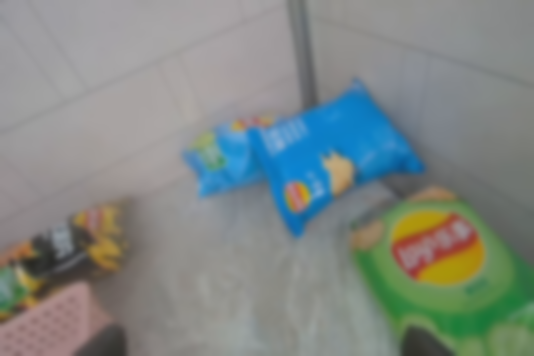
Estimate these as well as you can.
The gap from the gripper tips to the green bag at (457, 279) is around 23.1 centimeters.
